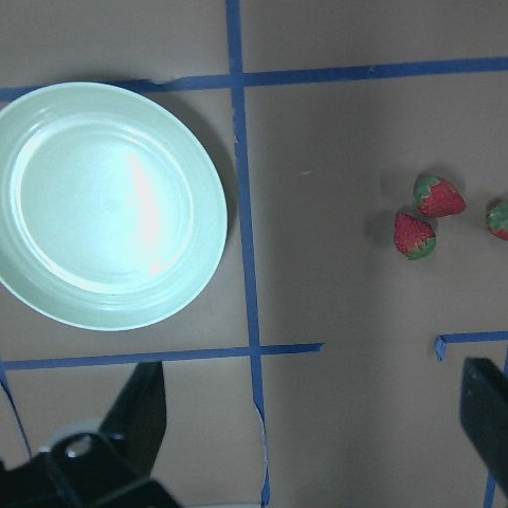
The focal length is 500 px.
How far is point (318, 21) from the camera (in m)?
0.351
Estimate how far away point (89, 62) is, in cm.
35.8
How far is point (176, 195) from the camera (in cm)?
39.1
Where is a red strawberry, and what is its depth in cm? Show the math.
Pixel: (438, 198)
Endpoints: (414, 196), (461, 196)
Span in the image = 461 - 414 = 47 px
Actual span: about 3.5 cm
Depth = focal length * actual span / span in the image = 500 * 3.5 / 47 = 37.2 cm
